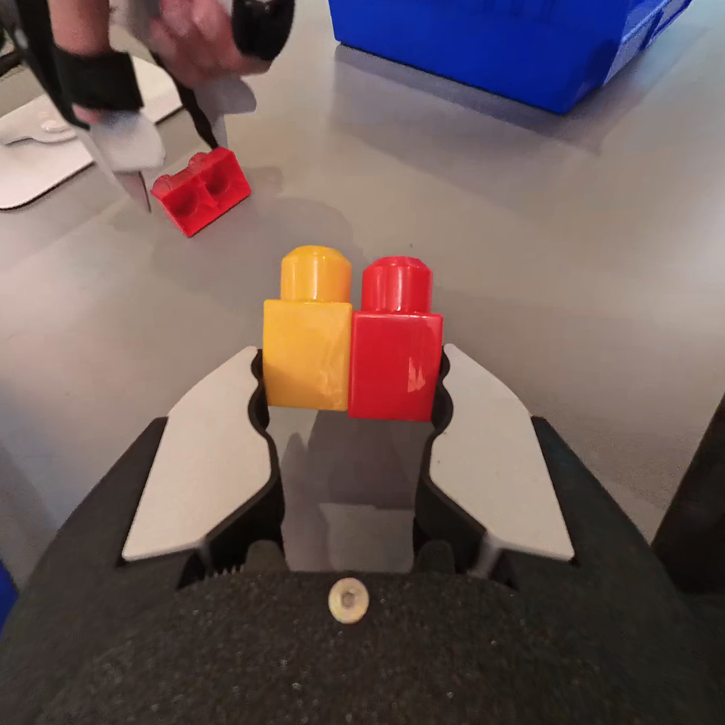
[request] Is the yellow block seen at (308, 352) or is the spot at pixel (320, 444) the farther one from the camera? Tell me briefly.
[reply] It's the spot at pixel (320, 444).
[request] Is the spot at pixel (13, 218) or is the red block seen at (395, 362) the farther one from the camera? Tell me briefly.
[reply] It's the spot at pixel (13, 218).
[request] Is the spot at pixel (724, 347) or is the spot at pixel (608, 145) the farther one from the camera? Tell me briefly.
[reply] It's the spot at pixel (608, 145).
[request] Is the spot at pixel (3, 290) or is the spot at pixel (191, 44) the farther one from the camera? Tell me briefly.
[reply] It's the spot at pixel (3, 290).
[request] what depth is the spot at pixel (313, 453) at
A rough figure will do. Tell me briefly.
[reply] I'd say 17 centimetres.
[request] Tell me how far it is between the red block seen at (395, 362) and the yellow block seen at (308, 352). A rough figure will do. Tell me briefly.
[reply] They're about 3 centimetres apart.
